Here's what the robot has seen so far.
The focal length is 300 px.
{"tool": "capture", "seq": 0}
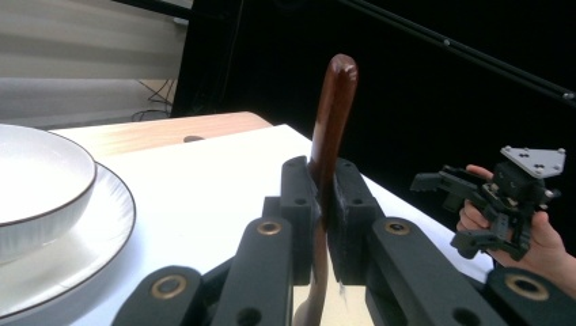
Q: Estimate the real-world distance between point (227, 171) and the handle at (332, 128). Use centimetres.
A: 36.5 cm
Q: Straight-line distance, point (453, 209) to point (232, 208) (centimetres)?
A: 30.4 cm
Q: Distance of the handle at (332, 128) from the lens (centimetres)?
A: 8.6 cm
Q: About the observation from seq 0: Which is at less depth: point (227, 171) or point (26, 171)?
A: Point (26, 171)
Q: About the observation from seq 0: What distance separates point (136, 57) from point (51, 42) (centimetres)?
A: 39.7 cm
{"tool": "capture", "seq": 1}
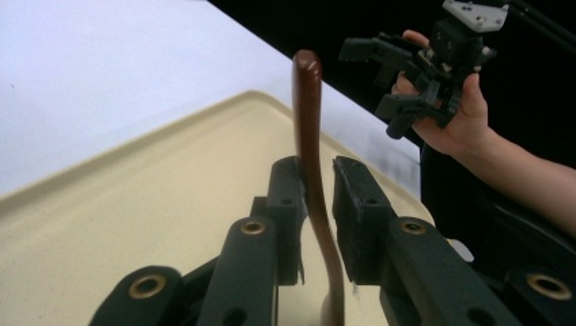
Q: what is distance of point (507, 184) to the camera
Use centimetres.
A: 38.2 cm
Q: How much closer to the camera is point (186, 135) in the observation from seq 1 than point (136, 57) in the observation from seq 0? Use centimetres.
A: 129.6 cm
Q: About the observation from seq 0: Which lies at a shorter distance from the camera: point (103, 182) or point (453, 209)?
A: Point (103, 182)
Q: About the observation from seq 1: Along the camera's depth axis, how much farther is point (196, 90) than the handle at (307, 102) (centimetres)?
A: 24.2 cm
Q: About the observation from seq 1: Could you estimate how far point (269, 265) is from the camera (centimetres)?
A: 5.8 cm
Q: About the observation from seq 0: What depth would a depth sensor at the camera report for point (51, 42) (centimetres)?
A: 119.7 cm
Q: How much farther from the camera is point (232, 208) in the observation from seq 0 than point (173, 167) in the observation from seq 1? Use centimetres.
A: 15.2 cm
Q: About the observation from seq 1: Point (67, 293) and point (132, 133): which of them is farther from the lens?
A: Point (132, 133)
